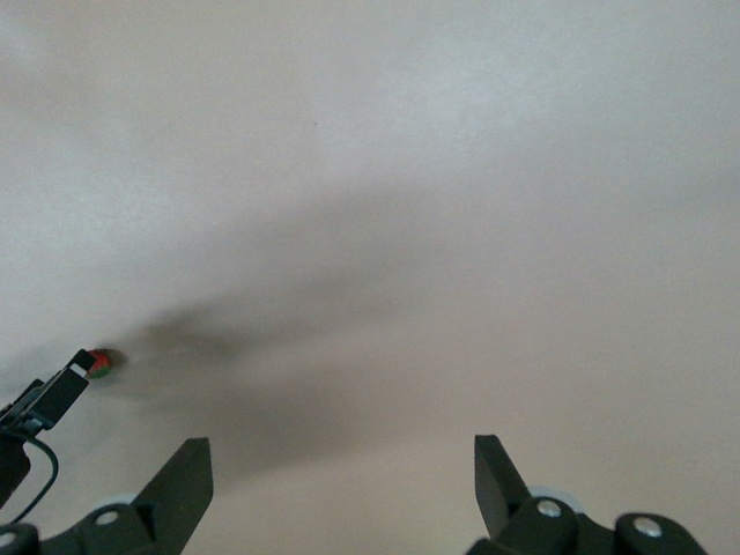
[request] How much distance separates the camera from point [628, 289]?
[a] 0.499 m [b] 0.939 m
[reply] a
[request] Guess how far point [713, 315] is from the lens.
[a] 0.500 m [b] 0.253 m
[reply] a
[request] If I'm looking through this camera, how far away is point [306, 360]?
[a] 0.912 m [b] 1.499 m [c] 0.555 m
[reply] c
[request] Is point [368, 183] nearer to the camera than point [137, 367], or the other way round?
[a] point [368, 183] [b] point [137, 367]
[reply] a
